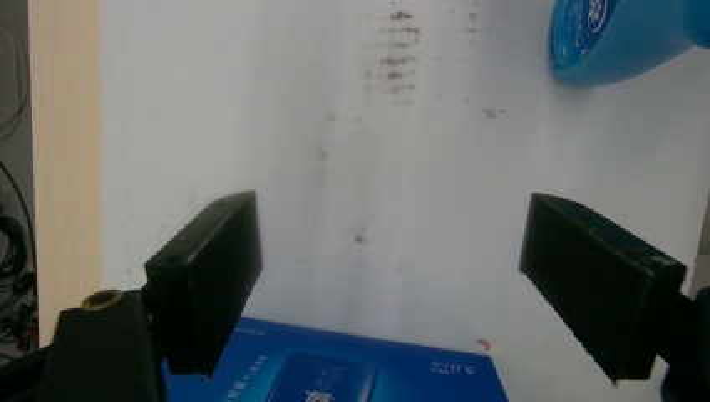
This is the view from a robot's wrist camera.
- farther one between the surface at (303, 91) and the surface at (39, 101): surface at (39, 101)
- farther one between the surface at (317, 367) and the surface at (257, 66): surface at (257, 66)
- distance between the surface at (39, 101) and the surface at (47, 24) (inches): 2.9
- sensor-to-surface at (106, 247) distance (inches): 13.5
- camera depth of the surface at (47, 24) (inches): 13.5
